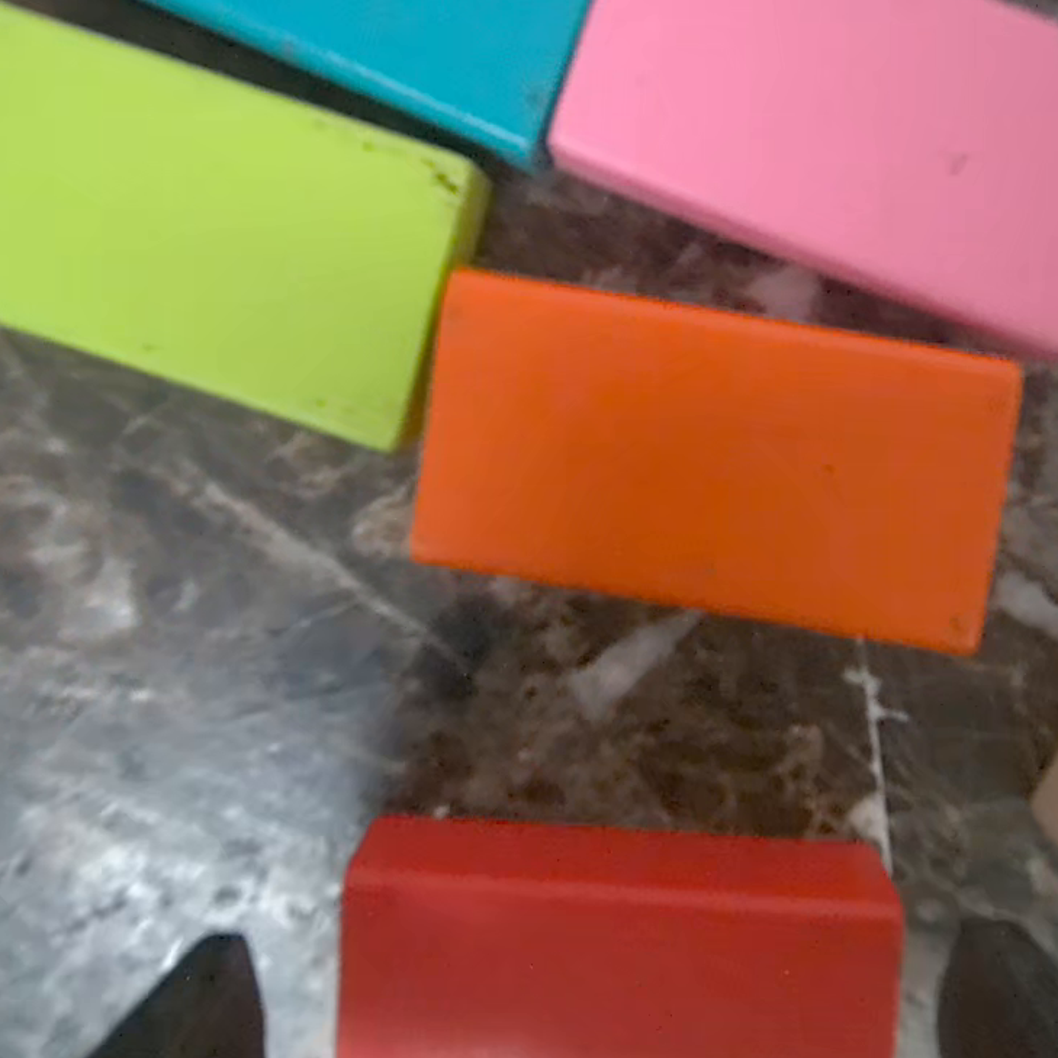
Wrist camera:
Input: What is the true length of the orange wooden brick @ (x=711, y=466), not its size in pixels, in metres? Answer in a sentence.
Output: The real-world length of the orange wooden brick @ (x=711, y=466) comes to approximately 0.060 metres.
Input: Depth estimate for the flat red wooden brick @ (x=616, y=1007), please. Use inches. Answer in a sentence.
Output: Looking through the camera, the flat red wooden brick @ (x=616, y=1007) is about 4.0 inches away.
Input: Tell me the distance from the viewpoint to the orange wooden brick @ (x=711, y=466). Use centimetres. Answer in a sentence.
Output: Measured from the camera, the orange wooden brick @ (x=711, y=466) is 10.0 centimetres away.
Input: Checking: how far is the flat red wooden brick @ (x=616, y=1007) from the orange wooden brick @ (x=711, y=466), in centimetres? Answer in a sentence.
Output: The distance of the flat red wooden brick @ (x=616, y=1007) from the orange wooden brick @ (x=711, y=466) is about 5.4 centimetres.
